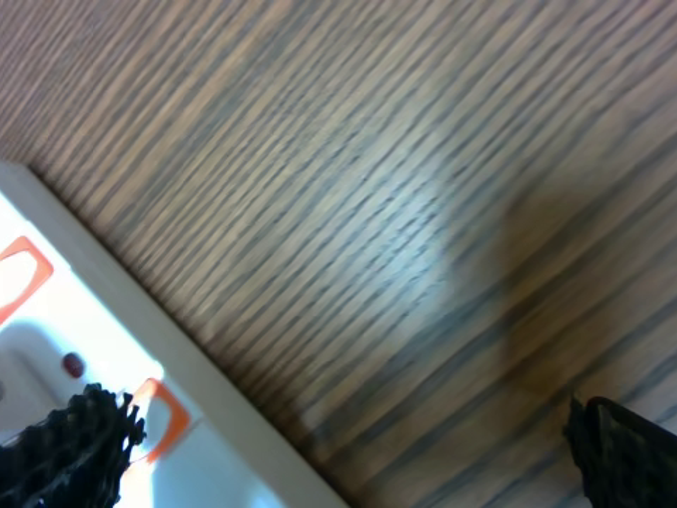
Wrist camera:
Q: Which of point 241,251 or point 511,448 is the shorter distance from the camera?
A: Point 511,448
Q: how far point 511,448 from point 241,251
A: 8.6 centimetres
Q: Who's closer to the camera, point 51,487 or point 334,330?
A: Point 51,487
Q: Camera-to-point 457,75 range?
A: 11.0 centimetres
Q: camera to point 206,174 distance pls
A: 13.2 centimetres
Q: What's the camera depth reading for point 308,426?
A: 12.4 centimetres
Q: If I drew a straight line from point 51,487 to point 206,174, how long would it be?
A: 8.4 centimetres
Q: Estimate, in the real 3D scene, the distance from point 308,426 to point 334,330.
A: 2.7 centimetres
